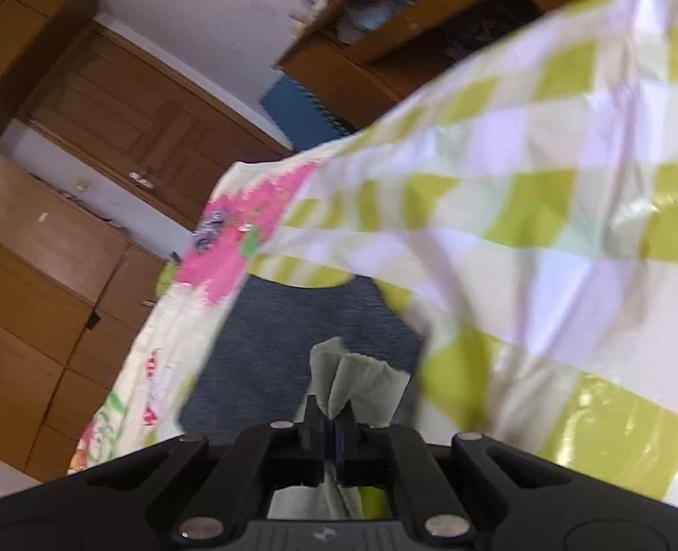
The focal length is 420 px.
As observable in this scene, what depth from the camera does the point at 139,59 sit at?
8.292 feet

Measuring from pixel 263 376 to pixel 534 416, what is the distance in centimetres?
23.1

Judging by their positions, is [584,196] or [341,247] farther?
[341,247]

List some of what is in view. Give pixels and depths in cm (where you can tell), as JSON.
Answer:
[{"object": "grey pants", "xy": [349, 379]}, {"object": "dark folded garment", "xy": [273, 345], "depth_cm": 34.3}]

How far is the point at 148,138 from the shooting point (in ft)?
8.62

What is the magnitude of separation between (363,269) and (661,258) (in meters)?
0.28

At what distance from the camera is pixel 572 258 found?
0.19 metres

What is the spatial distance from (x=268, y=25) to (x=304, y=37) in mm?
954

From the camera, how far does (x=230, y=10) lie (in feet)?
6.08

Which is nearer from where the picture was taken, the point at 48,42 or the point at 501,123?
the point at 501,123

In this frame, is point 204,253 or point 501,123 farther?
point 204,253

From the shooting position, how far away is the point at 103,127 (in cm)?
246.9

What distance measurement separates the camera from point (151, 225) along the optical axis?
2695 millimetres

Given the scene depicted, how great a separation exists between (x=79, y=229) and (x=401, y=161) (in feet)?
7.34

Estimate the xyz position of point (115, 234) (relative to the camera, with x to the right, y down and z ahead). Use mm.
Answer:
(-1265, -256, 2137)

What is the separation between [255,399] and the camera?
33.1 centimetres

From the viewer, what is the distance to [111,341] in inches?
84.25

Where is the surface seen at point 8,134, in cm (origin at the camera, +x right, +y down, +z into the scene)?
(-231.4, -106.4, 215.3)
